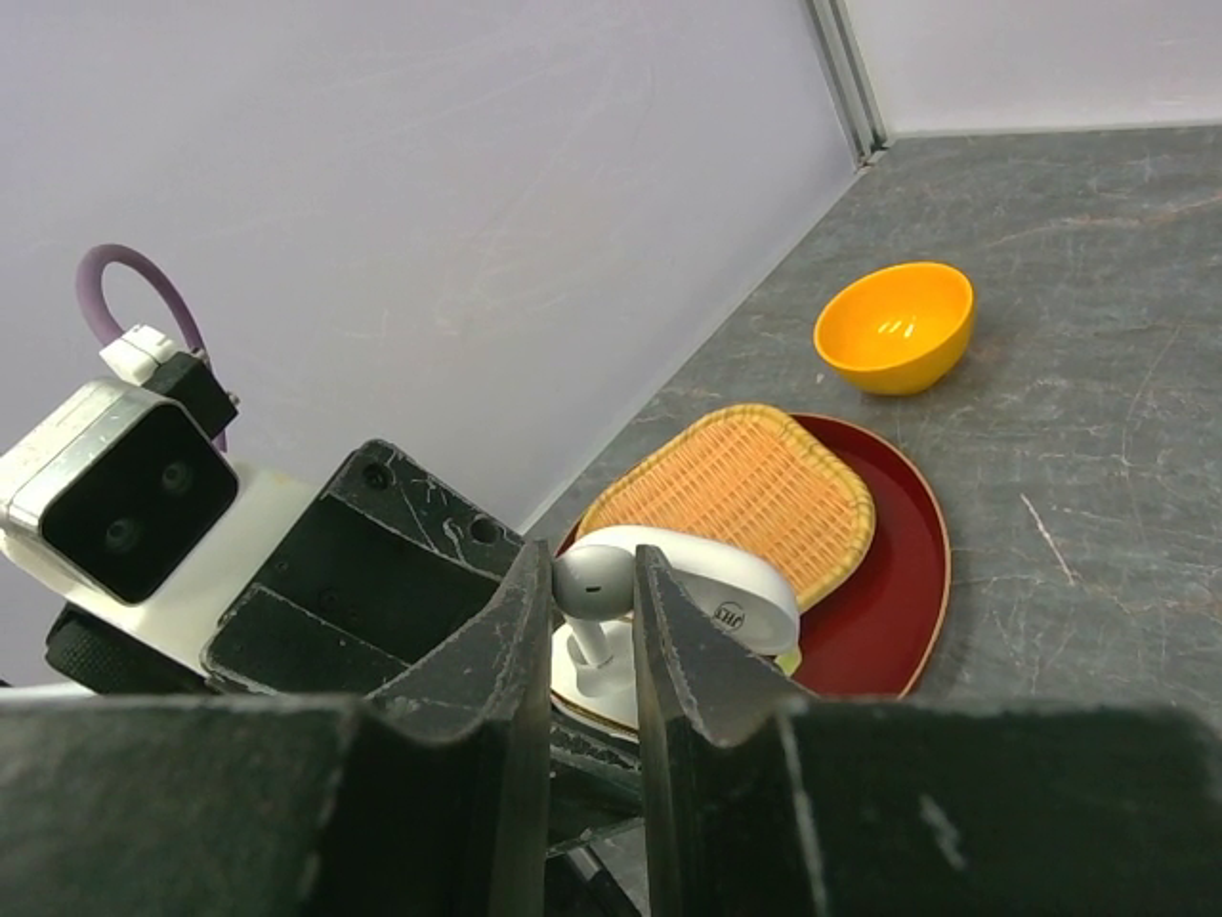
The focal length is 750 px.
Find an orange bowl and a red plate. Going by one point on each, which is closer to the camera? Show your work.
Orange bowl: at (892, 333), depth ≈ 56.6 cm
Red plate: at (871, 635), depth ≈ 44.3 cm
Comparison: 44.3 < 56.6
Answer: red plate
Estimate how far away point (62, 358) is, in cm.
51.4
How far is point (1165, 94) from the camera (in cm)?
60.9
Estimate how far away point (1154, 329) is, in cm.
48.2
